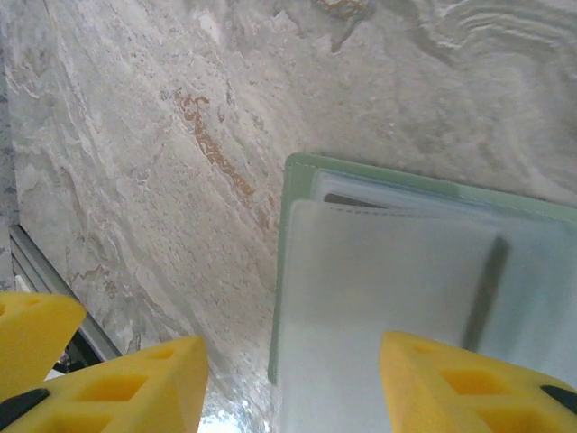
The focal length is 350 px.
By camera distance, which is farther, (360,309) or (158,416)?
(360,309)

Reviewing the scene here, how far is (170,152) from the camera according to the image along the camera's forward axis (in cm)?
19.1

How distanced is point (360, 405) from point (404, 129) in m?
0.099

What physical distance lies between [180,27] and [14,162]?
350 millimetres

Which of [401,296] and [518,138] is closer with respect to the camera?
[518,138]

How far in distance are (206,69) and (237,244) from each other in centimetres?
8.2

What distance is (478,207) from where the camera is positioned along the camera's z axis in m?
0.096

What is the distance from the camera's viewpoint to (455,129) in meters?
0.098

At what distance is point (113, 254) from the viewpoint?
0.870ft

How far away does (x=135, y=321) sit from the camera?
0.260 meters

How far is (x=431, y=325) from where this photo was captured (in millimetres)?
106

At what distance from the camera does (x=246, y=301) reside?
172 millimetres

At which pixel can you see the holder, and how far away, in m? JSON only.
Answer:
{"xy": [288, 271], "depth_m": 0.146}

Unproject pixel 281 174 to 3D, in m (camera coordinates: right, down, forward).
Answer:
(-0.003, -0.017, 0.143)

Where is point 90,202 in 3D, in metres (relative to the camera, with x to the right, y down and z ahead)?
(-0.157, -0.011, 0.276)

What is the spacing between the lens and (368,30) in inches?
4.30

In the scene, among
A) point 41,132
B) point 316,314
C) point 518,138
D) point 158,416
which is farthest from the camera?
point 41,132

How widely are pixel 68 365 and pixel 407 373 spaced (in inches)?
15.87
